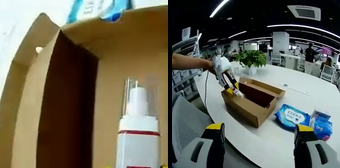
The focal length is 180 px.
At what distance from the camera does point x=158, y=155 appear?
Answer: 98 mm
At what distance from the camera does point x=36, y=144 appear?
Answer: 181 mm
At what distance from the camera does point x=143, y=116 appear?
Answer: 112 mm
